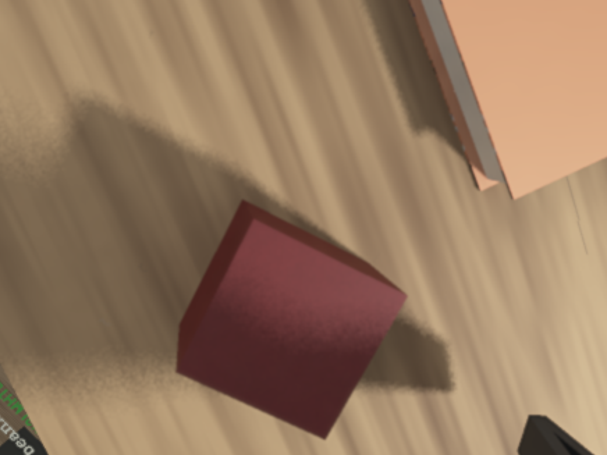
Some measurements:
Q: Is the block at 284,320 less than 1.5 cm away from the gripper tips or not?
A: Nope.
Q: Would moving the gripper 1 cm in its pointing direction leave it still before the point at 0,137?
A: Yep.
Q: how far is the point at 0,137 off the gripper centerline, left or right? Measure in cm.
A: The left-right offset of the point at 0,137 with respect to the end effector is 4.7 cm to the left.
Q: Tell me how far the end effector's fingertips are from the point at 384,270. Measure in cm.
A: The point at 384,270 sits 4.2 cm from the gripper's fingertips.
